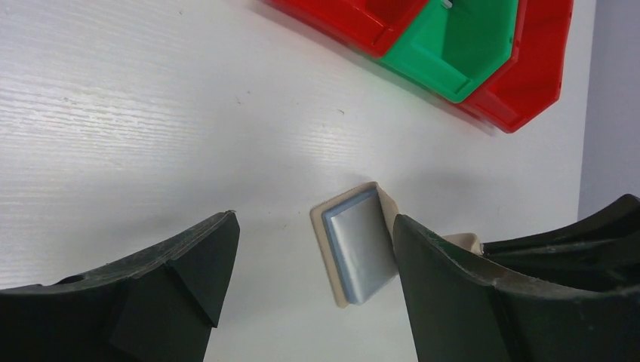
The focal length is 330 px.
Between the surface at column 72, row 189 and the surface at column 566, row 209, how much farther out is the latter? [meters]
Answer: Roughly 0.406m farther from the camera.
I want to know how far the surface at column 185, row 16 is from the camera. [meters]
Answer: Close to 0.227m.
Is the surface at column 123, row 346 less than 0.04m out from the lens? True or false?
Answer: false
What distance separates the surface at column 73, row 41 from the camera? [meters]
Answer: I'd estimate 0.193m.
Let me check the distance from the surface at column 566, row 209 to the surface at column 185, row 16. [meters]
Answer: 0.683m or so.
Is the camera more than 0.7m away from the surface at column 330, row 299? True or false?
Answer: false
If I'm looking through this camera, how far away is the surface at column 496, row 257? [meters]
Answer: The camera is 0.221m from the surface at column 496, row 257.
Measure how far the surface at column 496, row 257 and the surface at column 72, row 189 are from each other. [meters]
Answer: ~0.275m
